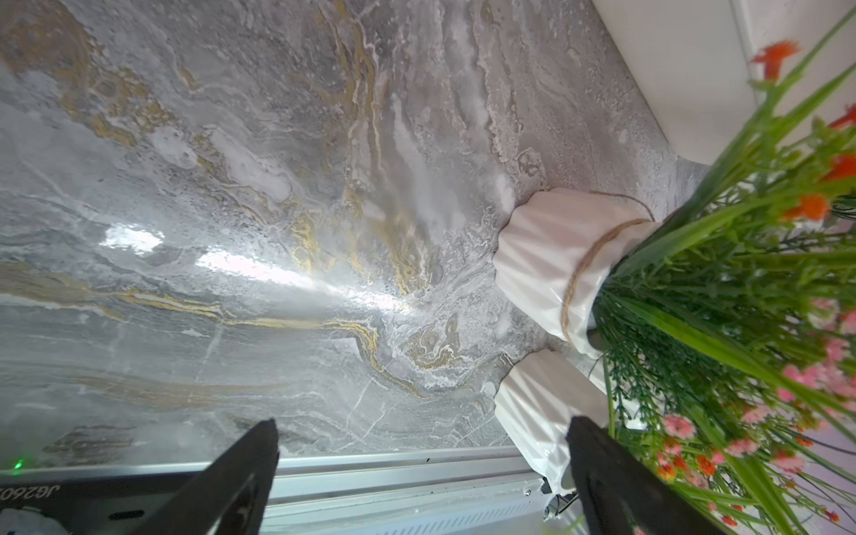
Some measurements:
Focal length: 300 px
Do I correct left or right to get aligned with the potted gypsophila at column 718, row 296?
Right.

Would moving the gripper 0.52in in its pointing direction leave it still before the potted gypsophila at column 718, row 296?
Yep.

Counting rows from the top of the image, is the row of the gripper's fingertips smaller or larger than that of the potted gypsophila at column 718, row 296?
Larger.

